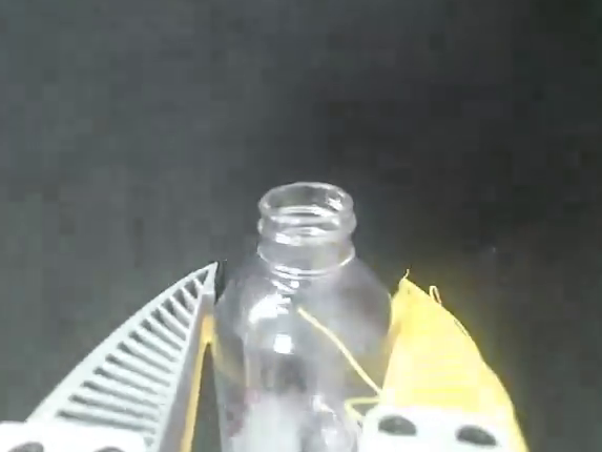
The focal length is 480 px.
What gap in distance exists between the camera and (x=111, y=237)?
0.501 feet

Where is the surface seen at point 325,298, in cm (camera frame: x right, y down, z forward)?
(0.5, 1.6, 10.8)

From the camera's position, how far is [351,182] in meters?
0.140

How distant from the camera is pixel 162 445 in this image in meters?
0.078

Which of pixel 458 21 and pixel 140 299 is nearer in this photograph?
pixel 458 21

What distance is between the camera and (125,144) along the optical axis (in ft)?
0.461

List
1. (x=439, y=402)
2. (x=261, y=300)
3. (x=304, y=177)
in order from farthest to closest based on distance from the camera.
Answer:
(x=304, y=177)
(x=261, y=300)
(x=439, y=402)

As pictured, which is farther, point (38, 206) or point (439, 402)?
point (38, 206)

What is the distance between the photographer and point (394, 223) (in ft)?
0.470

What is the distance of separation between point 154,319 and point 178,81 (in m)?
0.067

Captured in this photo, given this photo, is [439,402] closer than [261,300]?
Yes

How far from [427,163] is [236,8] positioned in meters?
0.066

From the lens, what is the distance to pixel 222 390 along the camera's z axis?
0.374ft

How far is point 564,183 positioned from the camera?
13.5cm

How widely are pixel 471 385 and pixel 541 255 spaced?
6.7 centimetres

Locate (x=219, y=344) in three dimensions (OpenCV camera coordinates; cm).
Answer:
(-1.9, 2.8, 11.2)

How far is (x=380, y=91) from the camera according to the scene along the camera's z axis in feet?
0.424

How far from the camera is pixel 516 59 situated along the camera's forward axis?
0.406ft

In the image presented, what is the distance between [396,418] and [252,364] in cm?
3.7

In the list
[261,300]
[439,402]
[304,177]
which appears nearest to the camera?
[439,402]

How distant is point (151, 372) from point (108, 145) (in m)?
0.078

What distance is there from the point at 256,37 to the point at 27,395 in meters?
0.158

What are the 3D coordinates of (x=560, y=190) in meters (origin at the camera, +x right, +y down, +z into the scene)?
(0.072, -0.010, 0.136)
